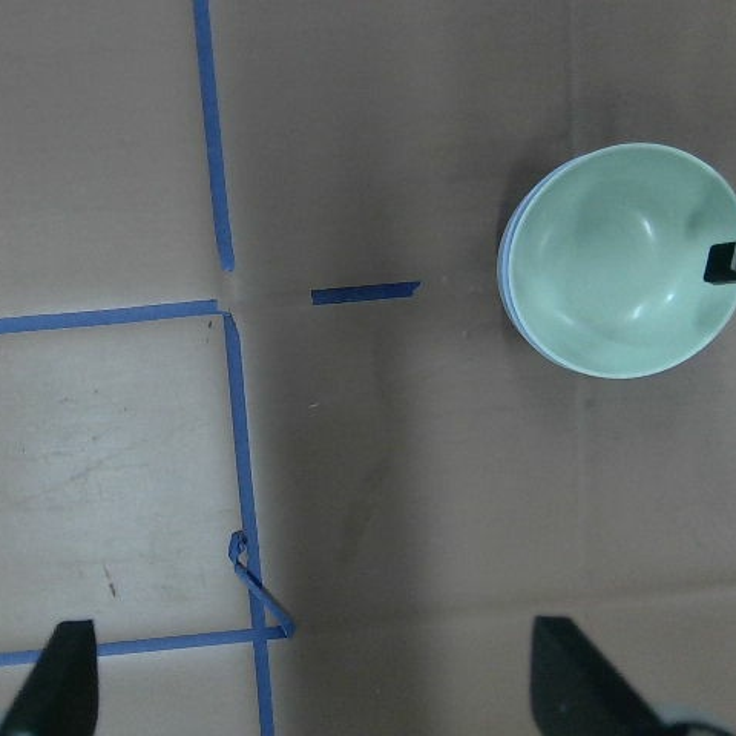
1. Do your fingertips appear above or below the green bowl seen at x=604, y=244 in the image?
below
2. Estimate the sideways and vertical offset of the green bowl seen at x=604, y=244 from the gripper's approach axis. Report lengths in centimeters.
right by 21.4 cm and up by 10.8 cm
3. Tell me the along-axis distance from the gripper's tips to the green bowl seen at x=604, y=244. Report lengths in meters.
about 0.322 m
